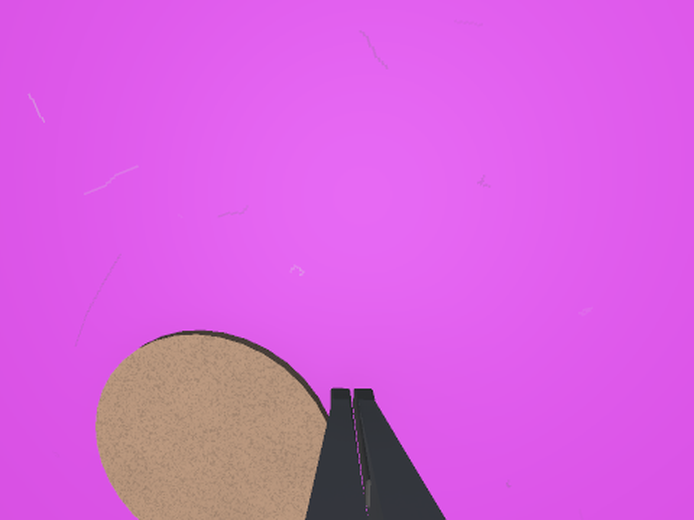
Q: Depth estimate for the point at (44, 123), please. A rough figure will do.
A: 13 cm
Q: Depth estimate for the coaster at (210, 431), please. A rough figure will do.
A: 14 cm
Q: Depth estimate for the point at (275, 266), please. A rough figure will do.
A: 13 cm
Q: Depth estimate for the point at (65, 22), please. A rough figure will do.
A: 12 cm
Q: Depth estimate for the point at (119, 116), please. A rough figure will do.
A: 13 cm
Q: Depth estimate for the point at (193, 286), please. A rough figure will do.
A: 14 cm
